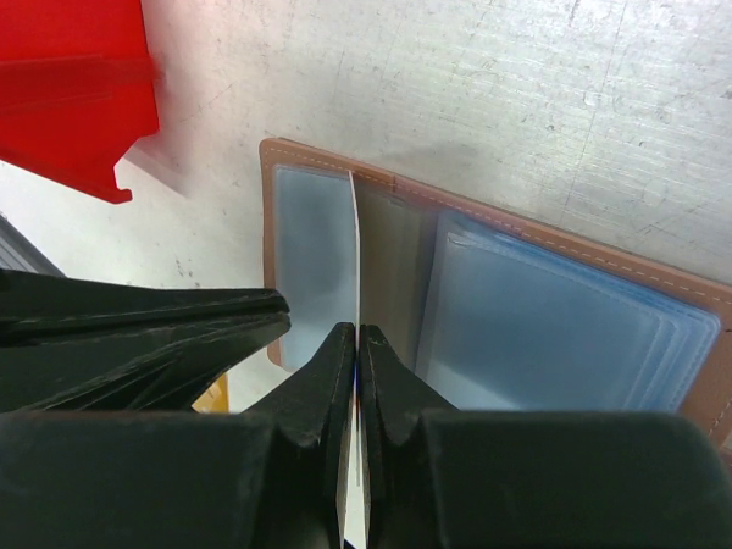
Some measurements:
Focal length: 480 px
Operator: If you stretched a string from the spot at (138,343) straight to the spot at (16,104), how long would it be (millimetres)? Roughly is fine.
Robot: 106 mm
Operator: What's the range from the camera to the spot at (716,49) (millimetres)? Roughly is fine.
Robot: 88 mm
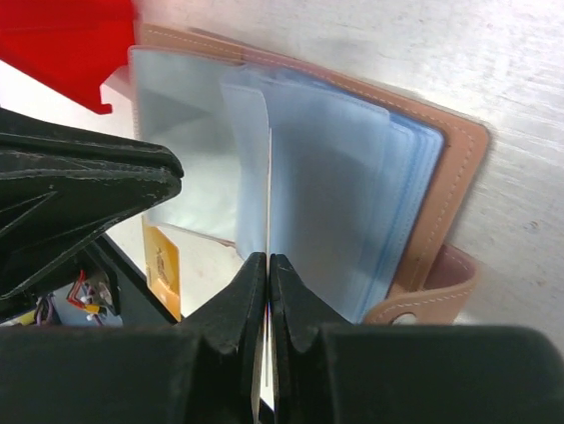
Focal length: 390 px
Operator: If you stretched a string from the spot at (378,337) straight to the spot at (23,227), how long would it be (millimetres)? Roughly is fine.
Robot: 132 mm
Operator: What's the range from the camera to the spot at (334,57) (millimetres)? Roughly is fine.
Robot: 140 mm
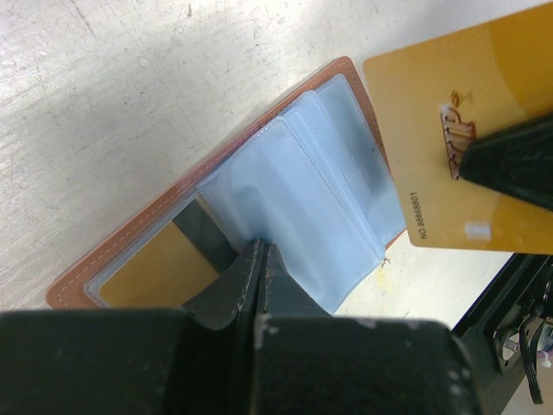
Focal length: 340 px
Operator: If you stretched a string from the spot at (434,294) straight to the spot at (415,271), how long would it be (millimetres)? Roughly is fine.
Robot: 33 mm
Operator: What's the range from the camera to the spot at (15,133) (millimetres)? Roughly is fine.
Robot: 104 mm
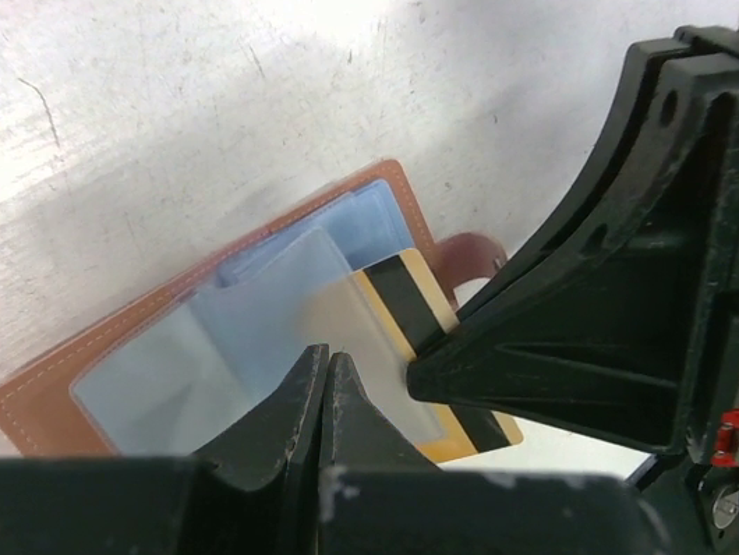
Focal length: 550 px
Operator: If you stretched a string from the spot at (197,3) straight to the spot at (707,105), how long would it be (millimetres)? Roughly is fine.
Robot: 148 mm
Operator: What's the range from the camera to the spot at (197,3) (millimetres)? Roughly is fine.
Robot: 175 mm
